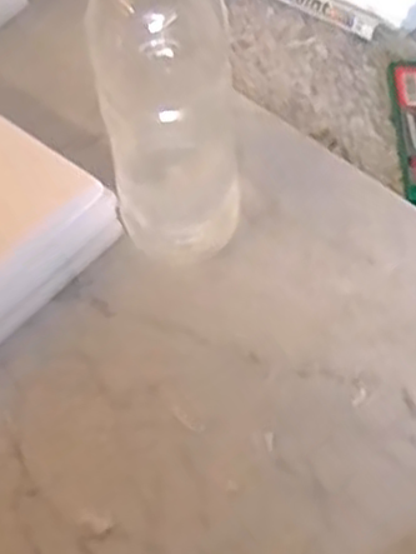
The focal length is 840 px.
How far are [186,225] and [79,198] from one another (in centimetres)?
5.9

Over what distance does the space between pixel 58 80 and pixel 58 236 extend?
137 mm

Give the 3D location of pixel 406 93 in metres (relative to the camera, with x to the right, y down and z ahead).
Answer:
(0.125, -0.115, 0.527)

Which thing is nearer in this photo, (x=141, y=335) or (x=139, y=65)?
(x=139, y=65)

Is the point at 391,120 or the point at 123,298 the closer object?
the point at 123,298

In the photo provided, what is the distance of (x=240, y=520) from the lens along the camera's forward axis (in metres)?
0.385

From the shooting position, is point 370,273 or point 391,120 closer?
point 370,273

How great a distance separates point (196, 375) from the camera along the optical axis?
16.82 inches

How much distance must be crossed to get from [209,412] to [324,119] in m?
0.218

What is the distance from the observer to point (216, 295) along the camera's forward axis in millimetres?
451

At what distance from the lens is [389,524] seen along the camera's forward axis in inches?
15.07

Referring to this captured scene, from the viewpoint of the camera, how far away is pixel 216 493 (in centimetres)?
39.1

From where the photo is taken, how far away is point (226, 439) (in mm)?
407

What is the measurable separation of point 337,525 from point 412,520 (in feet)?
0.111

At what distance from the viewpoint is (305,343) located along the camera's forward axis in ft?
1.420

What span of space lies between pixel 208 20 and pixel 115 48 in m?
0.046

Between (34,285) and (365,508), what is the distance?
202mm

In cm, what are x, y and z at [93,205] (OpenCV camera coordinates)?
(-6.2, -3.9, 45.3)

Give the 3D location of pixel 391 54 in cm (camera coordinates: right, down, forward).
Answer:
(12.1, -14.7, 55.5)

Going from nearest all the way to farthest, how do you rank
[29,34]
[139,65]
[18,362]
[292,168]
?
1. [139,65]
2. [18,362]
3. [292,168]
4. [29,34]

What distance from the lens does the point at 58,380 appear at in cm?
41.8

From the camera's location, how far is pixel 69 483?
394 millimetres

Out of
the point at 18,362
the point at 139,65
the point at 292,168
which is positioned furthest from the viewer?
the point at 292,168
